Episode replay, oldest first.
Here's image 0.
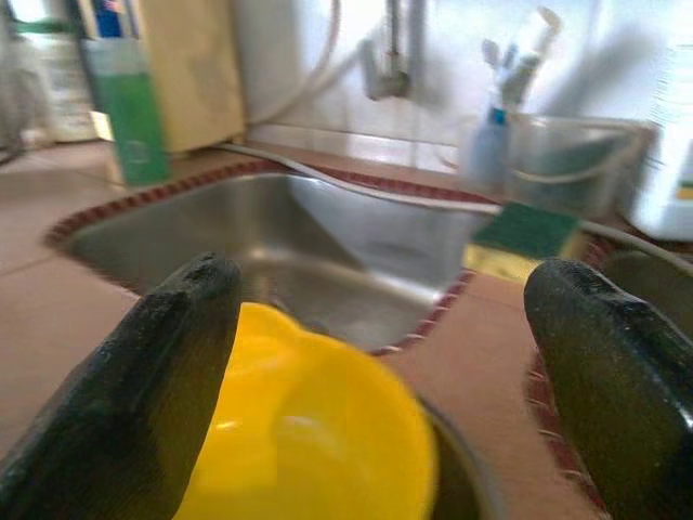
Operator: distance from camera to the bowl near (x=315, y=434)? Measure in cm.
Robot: about 17.7cm
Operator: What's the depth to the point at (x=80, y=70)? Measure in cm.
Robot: about 74.9cm
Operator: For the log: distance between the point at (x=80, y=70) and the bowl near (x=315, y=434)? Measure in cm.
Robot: about 82.2cm
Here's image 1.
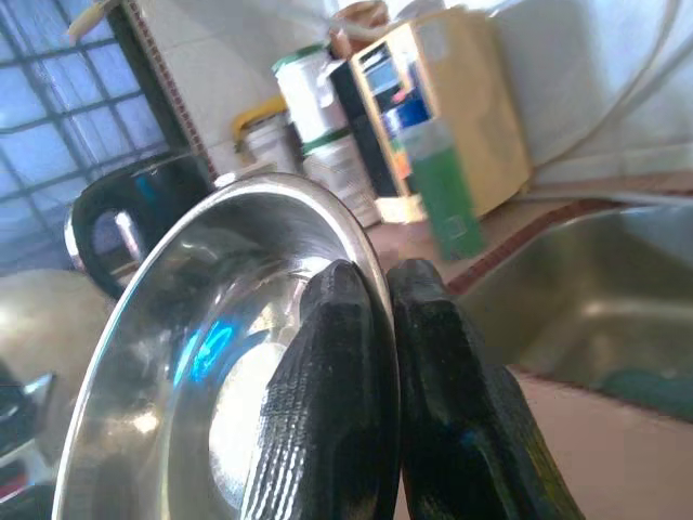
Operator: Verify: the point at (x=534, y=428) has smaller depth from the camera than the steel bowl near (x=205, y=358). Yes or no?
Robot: yes
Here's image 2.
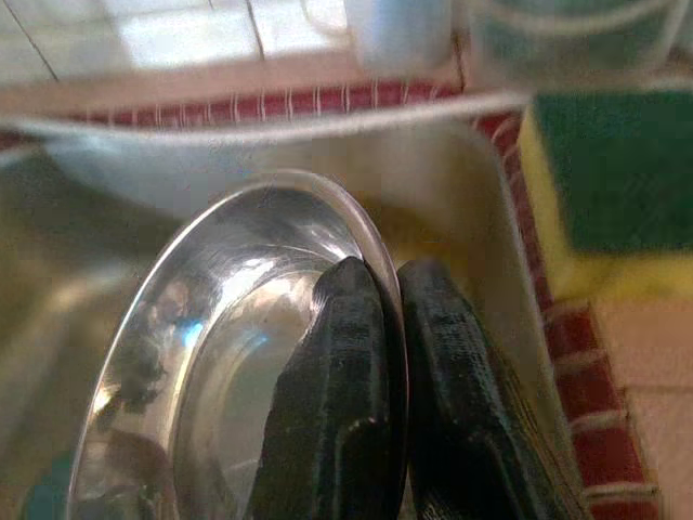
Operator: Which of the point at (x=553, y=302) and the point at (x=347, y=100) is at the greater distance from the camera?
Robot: the point at (x=347, y=100)
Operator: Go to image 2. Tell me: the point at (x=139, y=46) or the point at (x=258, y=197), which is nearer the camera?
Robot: the point at (x=258, y=197)
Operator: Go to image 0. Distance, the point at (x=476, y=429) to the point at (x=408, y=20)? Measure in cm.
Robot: about 49.3cm
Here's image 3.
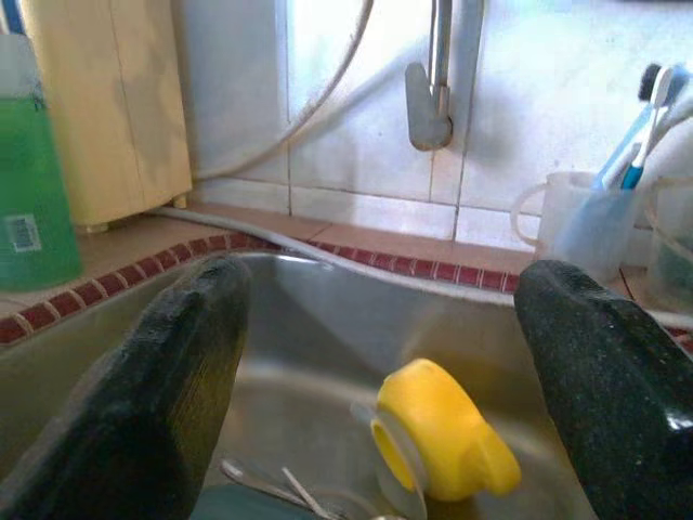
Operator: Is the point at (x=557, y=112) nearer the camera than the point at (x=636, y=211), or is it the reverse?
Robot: the point at (x=636, y=211)
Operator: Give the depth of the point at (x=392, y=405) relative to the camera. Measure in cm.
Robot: about 32.7cm
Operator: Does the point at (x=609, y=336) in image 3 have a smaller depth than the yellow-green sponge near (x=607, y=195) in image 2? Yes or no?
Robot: yes
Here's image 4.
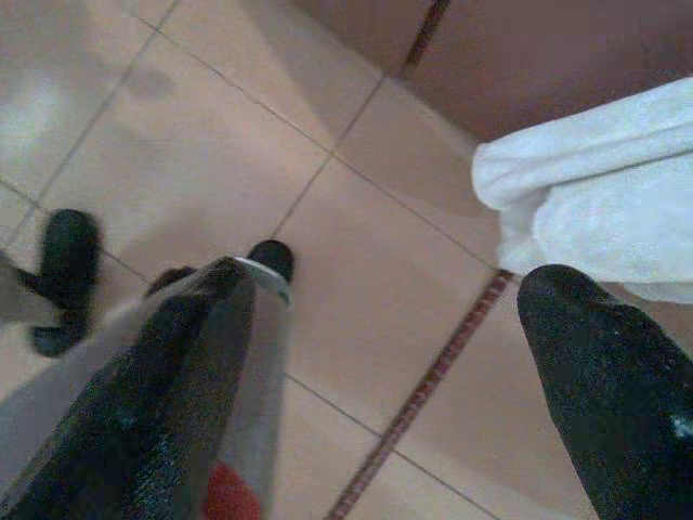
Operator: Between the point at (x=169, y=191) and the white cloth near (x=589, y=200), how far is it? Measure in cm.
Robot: about 52.4cm
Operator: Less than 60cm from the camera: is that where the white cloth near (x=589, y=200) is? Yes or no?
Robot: yes
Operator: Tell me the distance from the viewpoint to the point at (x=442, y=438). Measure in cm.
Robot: about 63.5cm
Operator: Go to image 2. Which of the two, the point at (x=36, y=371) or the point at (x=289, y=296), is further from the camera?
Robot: the point at (x=36, y=371)
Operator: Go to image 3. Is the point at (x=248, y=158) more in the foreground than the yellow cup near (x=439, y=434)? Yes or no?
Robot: no
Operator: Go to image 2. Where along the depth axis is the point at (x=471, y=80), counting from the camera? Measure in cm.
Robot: about 23.3cm
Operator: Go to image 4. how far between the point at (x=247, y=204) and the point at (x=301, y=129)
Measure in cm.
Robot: about 12.7cm
